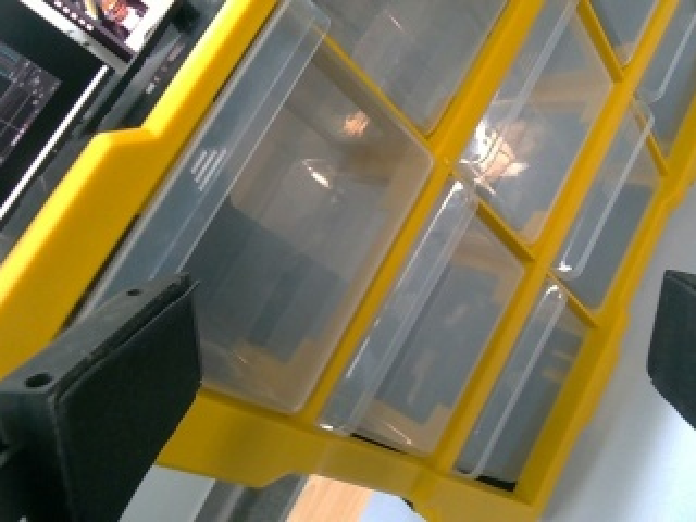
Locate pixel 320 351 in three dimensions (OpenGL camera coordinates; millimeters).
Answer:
(-10, -33, -175)

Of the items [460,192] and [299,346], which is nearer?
[299,346]

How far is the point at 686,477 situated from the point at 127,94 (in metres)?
0.333

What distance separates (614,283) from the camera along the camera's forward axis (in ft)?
1.000

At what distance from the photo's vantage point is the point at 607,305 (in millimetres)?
302

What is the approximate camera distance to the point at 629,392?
0.291 meters

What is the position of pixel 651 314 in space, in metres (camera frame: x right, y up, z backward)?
(0.204, -0.036, -0.304)

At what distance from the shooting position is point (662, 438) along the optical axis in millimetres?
267

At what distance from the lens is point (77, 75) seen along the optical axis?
1376mm

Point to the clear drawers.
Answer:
(349, 218)

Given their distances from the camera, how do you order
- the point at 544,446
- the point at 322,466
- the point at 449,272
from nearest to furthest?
the point at 322,466, the point at 449,272, the point at 544,446

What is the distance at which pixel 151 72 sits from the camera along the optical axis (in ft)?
0.576

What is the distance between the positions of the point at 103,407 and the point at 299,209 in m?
0.107

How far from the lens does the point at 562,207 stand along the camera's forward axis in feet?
0.825

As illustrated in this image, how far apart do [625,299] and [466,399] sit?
0.483 feet

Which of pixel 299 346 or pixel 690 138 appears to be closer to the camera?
pixel 299 346

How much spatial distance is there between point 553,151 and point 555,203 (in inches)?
1.12

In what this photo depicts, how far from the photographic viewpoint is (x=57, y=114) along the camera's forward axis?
4.504ft
